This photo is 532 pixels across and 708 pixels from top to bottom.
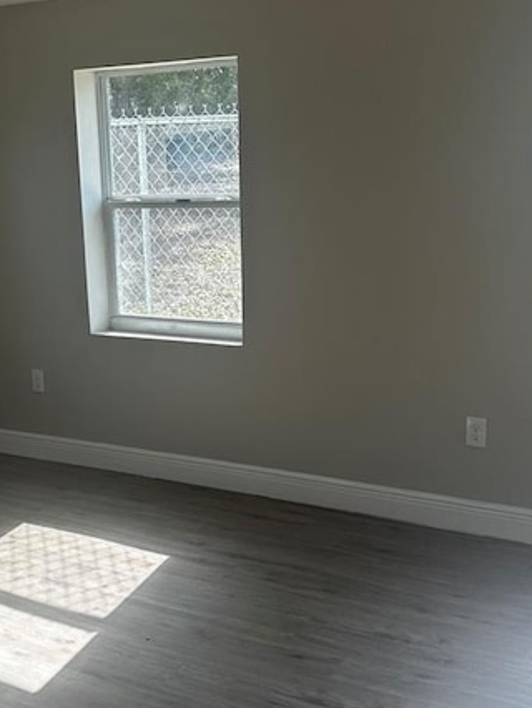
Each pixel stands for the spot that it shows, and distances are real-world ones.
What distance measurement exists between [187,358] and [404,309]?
1.07 metres

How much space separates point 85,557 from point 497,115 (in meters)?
2.22

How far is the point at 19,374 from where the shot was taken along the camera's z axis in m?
4.93

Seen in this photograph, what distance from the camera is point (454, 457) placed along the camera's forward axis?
3.88m

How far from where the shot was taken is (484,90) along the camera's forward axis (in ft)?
11.8

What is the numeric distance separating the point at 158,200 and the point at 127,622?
2.07 meters

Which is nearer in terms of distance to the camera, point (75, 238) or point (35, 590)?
point (35, 590)

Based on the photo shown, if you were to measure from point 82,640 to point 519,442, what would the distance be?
1.79 metres

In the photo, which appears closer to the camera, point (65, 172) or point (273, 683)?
point (273, 683)

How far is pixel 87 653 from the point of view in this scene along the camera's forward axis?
2953mm

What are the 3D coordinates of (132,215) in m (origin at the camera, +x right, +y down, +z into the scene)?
(-0.63, -0.65, 4.58)

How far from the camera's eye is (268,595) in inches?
132

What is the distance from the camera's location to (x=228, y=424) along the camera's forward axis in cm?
438

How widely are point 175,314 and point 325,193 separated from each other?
3.34 feet

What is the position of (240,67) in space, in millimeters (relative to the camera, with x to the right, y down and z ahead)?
(-110, -1159, 4004)

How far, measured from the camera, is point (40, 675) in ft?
9.27

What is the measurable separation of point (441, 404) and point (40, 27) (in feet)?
8.13

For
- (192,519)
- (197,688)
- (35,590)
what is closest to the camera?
(197,688)

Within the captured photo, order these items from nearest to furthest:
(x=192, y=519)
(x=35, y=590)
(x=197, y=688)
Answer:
(x=197, y=688)
(x=35, y=590)
(x=192, y=519)

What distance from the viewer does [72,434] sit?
482 centimetres

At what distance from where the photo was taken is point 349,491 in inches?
162

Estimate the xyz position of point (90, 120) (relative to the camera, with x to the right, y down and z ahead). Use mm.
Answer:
(-819, -1084, 4525)

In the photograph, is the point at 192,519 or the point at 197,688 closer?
the point at 197,688
